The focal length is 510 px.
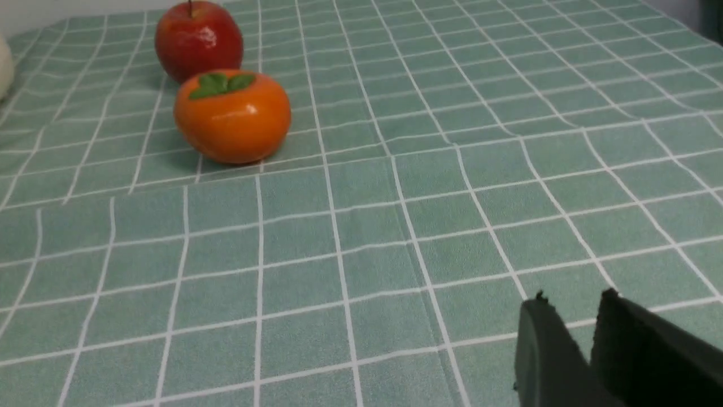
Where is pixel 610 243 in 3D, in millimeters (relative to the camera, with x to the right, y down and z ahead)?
(138, 18, 298)

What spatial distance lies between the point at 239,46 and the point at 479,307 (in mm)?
354

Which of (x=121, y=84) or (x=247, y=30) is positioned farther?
(x=247, y=30)

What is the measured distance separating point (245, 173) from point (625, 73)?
340 mm

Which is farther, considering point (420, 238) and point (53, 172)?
point (53, 172)

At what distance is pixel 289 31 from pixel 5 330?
0.437 meters

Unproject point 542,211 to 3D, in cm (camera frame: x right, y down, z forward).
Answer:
(10.8, -0.1, 32.5)

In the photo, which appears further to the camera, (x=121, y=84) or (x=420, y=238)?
(x=121, y=84)

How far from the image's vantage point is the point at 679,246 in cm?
29.1

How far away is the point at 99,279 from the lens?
312 mm

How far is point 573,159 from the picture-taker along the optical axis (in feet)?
1.186

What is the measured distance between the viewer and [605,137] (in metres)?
0.378

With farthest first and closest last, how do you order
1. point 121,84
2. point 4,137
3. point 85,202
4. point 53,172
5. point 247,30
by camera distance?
point 247,30, point 121,84, point 4,137, point 53,172, point 85,202

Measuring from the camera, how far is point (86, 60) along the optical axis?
0.591 m

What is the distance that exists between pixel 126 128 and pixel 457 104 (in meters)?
0.293

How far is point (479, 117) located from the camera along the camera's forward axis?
420mm

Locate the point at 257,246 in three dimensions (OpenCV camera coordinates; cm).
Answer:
(-7.3, 2.1, 32.3)

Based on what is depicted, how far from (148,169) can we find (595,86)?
0.377m

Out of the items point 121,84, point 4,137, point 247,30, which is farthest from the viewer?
point 247,30

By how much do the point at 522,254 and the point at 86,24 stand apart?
651mm

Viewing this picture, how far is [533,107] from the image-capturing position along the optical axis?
0.426m

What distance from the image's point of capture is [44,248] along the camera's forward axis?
13.24 inches

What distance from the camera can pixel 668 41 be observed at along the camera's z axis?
0.496m
